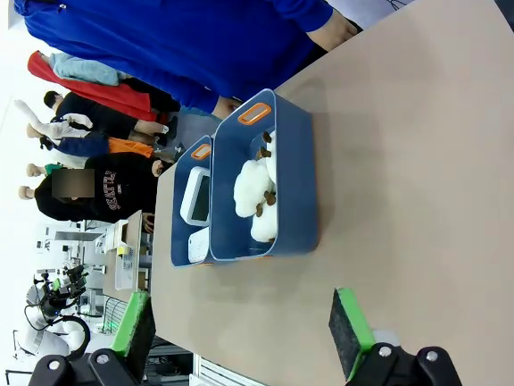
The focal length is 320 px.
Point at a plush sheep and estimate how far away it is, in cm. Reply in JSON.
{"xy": [252, 184], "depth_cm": 53.4}
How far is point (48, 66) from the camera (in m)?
2.02
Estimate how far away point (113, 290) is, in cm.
222.6
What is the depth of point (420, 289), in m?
0.34
